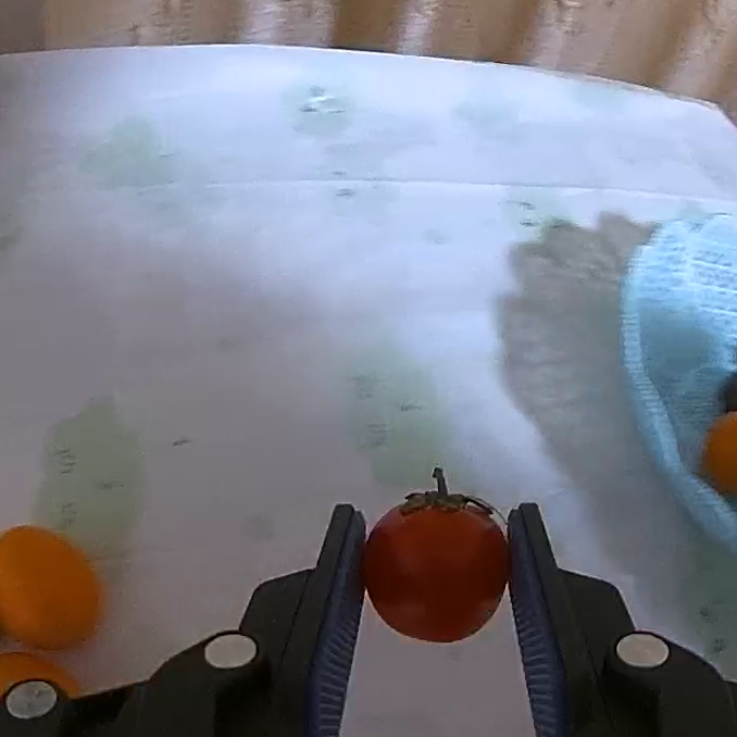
(1) Of the large yellow-orange fruit located at (40, 585) or the tomato located at (439, 550), which would a right-moving sweep hit last?
Solution: the tomato
(2) Suppose someone mistakenly exchanged the positions of the large yellow-orange fruit located at (40, 585) and the tomato located at (439, 550). Would the large yellow-orange fruit located at (40, 585) end up on the right or left of the tomato located at (439, 550) from this camera's view?
Solution: right
